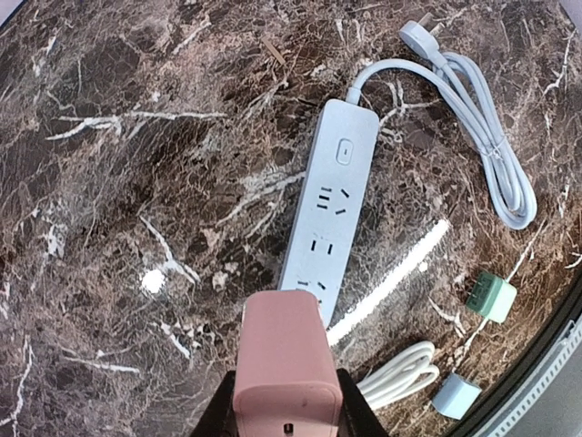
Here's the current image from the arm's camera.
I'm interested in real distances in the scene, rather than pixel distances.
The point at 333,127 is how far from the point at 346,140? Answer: about 1.3 cm
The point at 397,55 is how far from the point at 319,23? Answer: about 7.7 cm
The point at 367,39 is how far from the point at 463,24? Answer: about 12.5 cm
